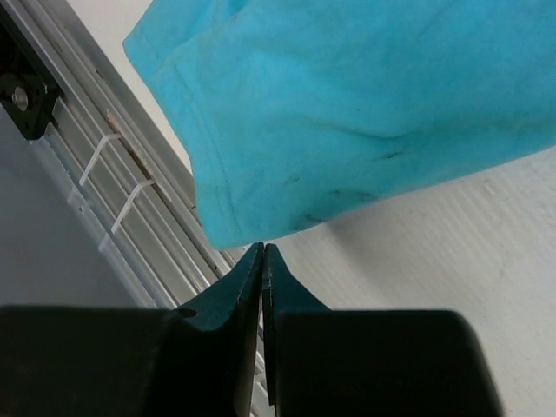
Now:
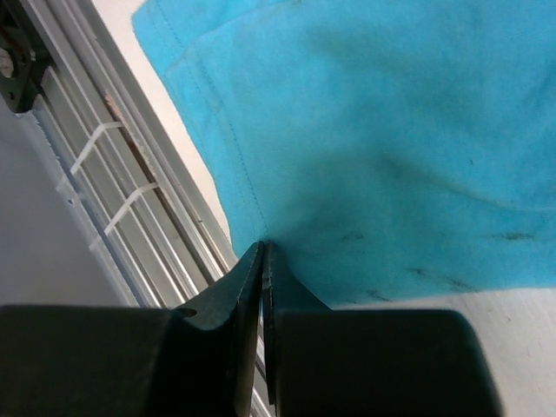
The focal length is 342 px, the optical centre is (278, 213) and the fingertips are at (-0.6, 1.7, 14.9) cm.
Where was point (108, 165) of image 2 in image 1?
[111, 170]
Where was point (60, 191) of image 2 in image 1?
[70, 202]
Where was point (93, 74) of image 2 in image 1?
[94, 98]
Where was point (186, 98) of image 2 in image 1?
[166, 96]
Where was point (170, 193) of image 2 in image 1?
[166, 186]
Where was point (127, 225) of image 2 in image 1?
[130, 219]
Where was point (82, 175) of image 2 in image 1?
[90, 185]
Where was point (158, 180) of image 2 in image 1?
[155, 176]
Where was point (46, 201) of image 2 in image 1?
[58, 212]
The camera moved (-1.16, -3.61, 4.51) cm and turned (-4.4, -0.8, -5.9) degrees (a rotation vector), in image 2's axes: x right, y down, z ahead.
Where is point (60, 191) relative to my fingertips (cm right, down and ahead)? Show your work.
Match in image 1: (70, 202)
Lens distortion: small
Corrected for the turn = (70, 202) rotated by (4.4, 0.8, 5.9) degrees = (78, 155)
Shift in y = 155 − 191 = -36 px
Pixels from centre = 155 − 213 = -58 px
Depth = (focal length × move down − pixels from centre × move ahead) ÷ shift = (342 × (-3.61) − (-58) × 4.51) ÷ (-36) = (-1234.62 − (-261.58)) ÷ (-36) = -973.04 ÷ (-36) = 27.0 cm
Right of the camera ≈ -17.5 cm
Down from the camera ≈ -1.8 cm
From the fingertips = (right, down, depth) − fingertips = (-17.5, -1.8, 27.0) − (-0.6, 1.7, 14.9) = (-16.9, -3.5, 12.1) cm
Between the fingers? no
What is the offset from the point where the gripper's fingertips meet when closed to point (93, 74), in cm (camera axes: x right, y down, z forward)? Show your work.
Match in image 1: (94, 98)
Lens distortion: small
Corrected for the turn = (94, 98) rotated by (4.4, 0.8, 5.9) degrees = (109, 50)
Shift in y = 50 − 74 = -24 px
Pixels from centre = 50 − 213 = -163 px
Depth = (focal length × move down − pixels from centre × move ahead) ÷ shift = (342 × (-3.61) − (-163) × 4.51) ÷ (-24) = (-1234.62 − (-735.13)) ÷ (-24) = -499.49 ÷ (-24) = 20.8 cm
Right of the camera ≈ -11.4 cm
Down from the camera ≈ -8.6 cm
From the fingertips = (right, down, depth) − fingertips = (-11.4, -8.6, 20.8) − (-0.6, 1.7, 14.9) = (-10.8, -10.3, 5.9) cm
Between the fingers? no
